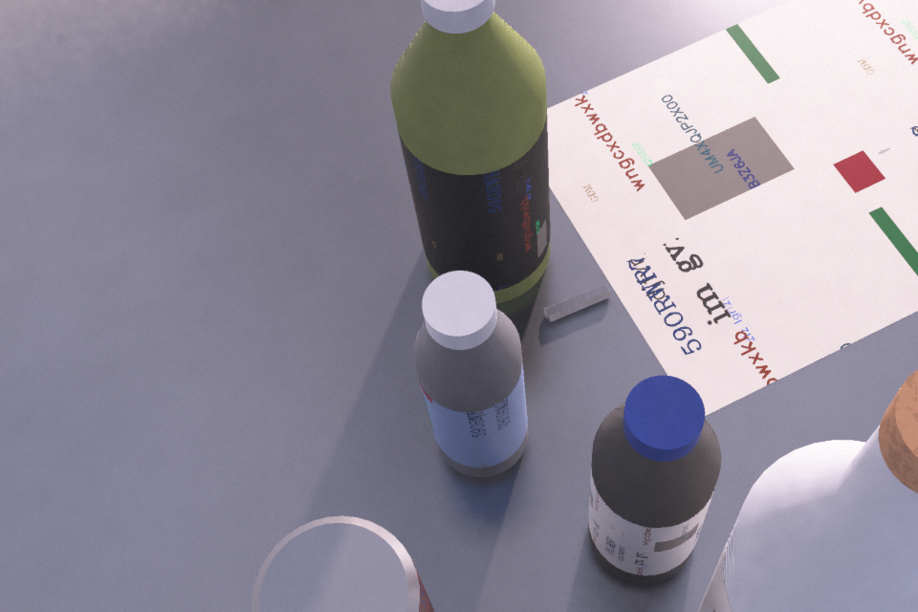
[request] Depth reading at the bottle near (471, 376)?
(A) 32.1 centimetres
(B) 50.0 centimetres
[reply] (B) 50.0 centimetres
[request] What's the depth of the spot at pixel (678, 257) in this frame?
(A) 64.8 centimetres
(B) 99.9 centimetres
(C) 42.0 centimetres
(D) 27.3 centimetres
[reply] (A) 64.8 centimetres
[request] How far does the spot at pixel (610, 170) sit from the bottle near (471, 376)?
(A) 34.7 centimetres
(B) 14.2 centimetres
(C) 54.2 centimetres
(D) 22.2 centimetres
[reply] (D) 22.2 centimetres
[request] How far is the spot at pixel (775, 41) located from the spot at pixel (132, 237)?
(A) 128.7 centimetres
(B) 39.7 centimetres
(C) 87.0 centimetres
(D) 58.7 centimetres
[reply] (B) 39.7 centimetres
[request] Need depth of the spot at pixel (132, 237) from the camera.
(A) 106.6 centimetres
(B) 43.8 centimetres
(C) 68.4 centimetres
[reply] (C) 68.4 centimetres
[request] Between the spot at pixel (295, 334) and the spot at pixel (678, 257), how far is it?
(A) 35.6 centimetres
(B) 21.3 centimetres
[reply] (B) 21.3 centimetres
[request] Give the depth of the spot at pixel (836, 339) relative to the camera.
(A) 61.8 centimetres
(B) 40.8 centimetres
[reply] (A) 61.8 centimetres
